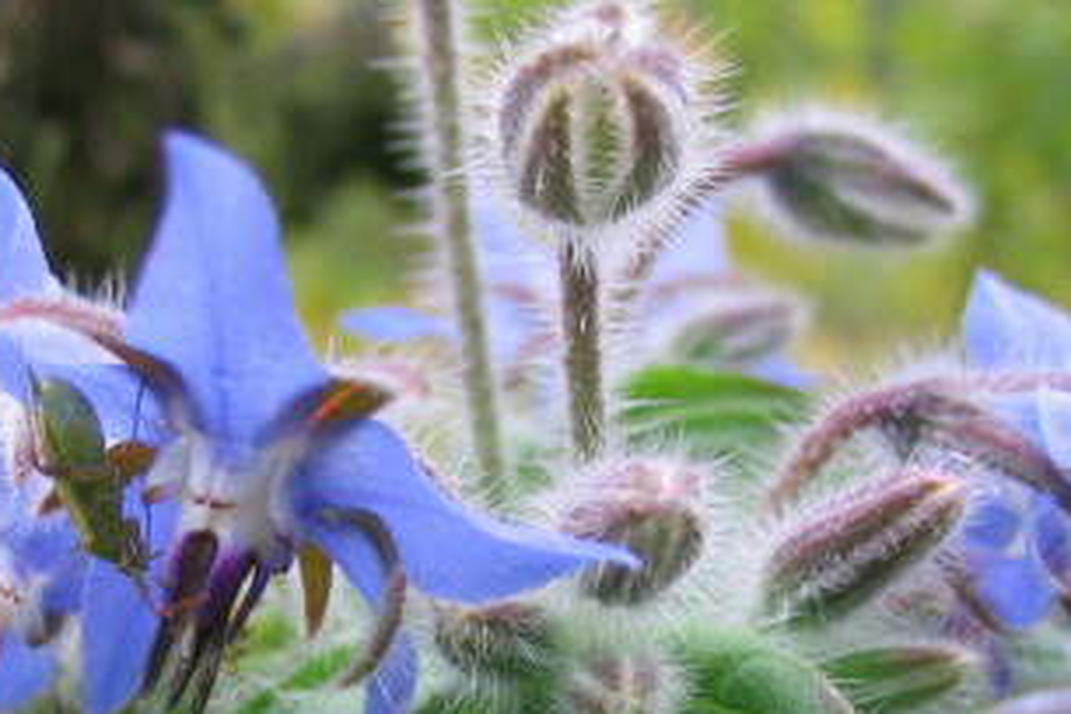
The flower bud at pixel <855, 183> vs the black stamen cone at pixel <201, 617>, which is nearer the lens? the black stamen cone
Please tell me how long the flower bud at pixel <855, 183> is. 1.3 cm
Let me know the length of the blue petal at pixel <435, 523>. 1.3 cm
